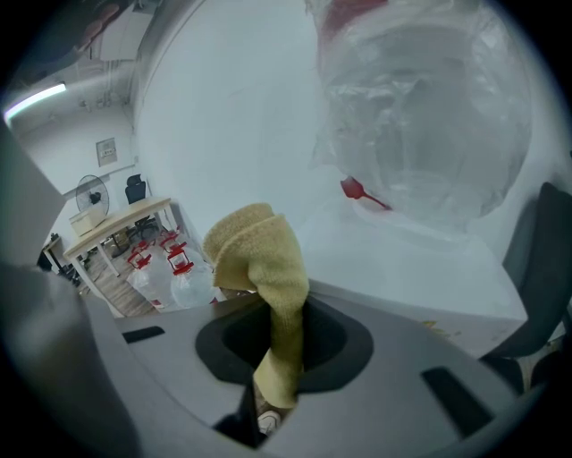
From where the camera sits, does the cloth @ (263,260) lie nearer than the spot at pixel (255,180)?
Yes

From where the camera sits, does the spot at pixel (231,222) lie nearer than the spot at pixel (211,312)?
No

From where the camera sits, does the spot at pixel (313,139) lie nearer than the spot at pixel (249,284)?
No

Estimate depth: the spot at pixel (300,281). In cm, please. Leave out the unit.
8.6

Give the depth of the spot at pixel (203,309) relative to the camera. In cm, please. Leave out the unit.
6.5

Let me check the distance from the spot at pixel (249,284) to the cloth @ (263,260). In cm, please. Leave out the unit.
2.6

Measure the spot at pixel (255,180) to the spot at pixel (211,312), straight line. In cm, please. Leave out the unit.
43.3

